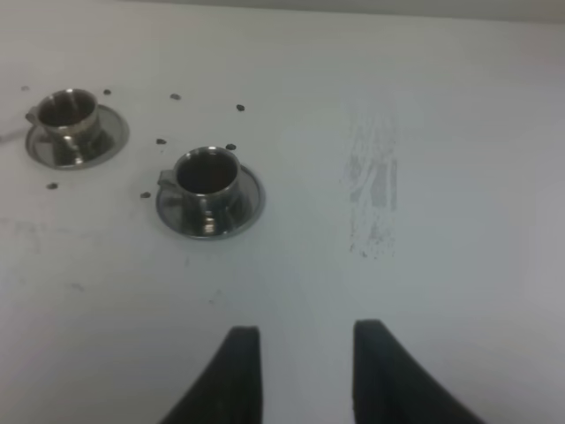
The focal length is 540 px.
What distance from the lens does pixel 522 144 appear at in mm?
536

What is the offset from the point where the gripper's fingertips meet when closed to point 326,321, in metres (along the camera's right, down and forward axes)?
(0.029, 0.052, 0.290)

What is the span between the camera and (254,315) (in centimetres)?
41.4

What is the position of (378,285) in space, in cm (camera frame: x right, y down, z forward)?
(7.5, 5.8, 43.0)

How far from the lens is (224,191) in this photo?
44.4 centimetres

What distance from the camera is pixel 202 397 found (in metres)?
0.087

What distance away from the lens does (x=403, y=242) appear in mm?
458

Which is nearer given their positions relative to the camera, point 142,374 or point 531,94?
point 142,374

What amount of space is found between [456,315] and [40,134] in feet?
1.394

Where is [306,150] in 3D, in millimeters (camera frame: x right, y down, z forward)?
(22, -63, 535)

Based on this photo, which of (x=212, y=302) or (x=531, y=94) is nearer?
(x=212, y=302)

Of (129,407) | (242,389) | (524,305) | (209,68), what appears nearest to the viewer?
(242,389)

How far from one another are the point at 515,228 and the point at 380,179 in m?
0.124

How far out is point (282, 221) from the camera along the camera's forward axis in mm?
476

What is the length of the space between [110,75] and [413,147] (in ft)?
1.153

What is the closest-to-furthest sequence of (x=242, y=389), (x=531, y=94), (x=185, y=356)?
(x=242, y=389) < (x=185, y=356) < (x=531, y=94)

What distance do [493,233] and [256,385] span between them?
40.2 cm

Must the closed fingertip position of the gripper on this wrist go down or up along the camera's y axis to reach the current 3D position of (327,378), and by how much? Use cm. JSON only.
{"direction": "down", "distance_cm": 8.6}

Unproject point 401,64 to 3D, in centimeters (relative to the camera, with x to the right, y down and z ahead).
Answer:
(13.5, -17.3, 62.8)

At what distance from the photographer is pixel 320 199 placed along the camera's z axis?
49.2cm

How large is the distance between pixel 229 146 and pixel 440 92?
0.240 meters

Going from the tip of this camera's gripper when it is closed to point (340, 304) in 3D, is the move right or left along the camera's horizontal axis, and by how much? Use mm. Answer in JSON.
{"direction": "right", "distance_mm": 41}

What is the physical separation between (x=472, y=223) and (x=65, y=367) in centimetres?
34.6

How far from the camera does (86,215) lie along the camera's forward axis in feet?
1.586

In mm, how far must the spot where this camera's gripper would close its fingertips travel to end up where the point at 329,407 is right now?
268

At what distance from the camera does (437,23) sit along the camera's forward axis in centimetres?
68.4

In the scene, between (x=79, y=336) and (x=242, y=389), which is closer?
(x=242, y=389)
